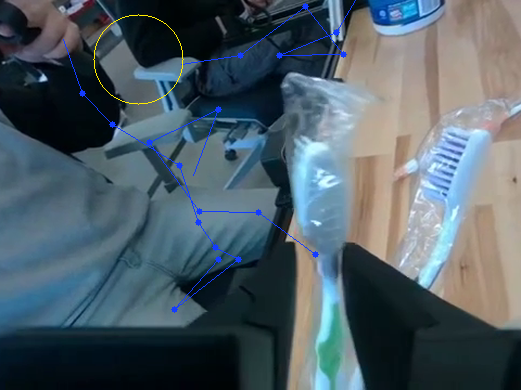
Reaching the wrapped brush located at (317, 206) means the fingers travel 0.1 inches left, 0.7 inches up and 0.1 inches back.
